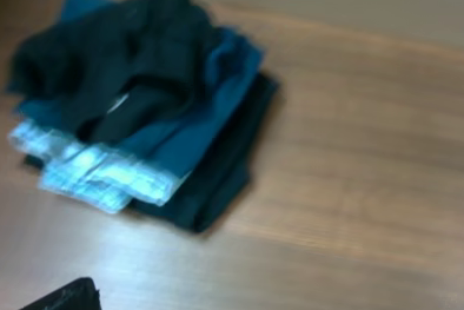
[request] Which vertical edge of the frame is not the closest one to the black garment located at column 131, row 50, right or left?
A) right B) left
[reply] A
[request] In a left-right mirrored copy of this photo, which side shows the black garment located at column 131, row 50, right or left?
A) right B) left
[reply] A
